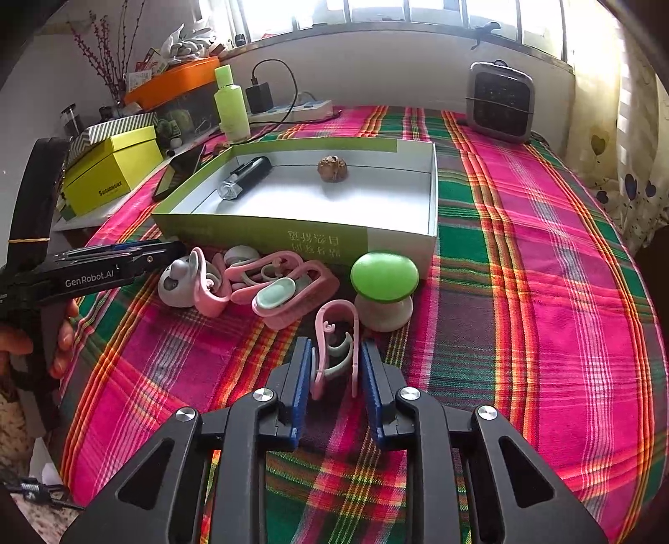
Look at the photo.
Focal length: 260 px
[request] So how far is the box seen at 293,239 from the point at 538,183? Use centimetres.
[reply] 29.5
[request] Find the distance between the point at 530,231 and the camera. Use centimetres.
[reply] 16.8
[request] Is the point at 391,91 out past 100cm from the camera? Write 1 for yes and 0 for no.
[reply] 0
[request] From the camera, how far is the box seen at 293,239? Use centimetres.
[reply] 15.9
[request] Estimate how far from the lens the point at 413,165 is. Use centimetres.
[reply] 23.4
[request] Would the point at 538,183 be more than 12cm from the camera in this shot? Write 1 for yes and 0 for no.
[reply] 1
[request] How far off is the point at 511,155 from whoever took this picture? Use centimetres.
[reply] 27.5
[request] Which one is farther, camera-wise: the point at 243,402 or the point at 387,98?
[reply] point at 387,98
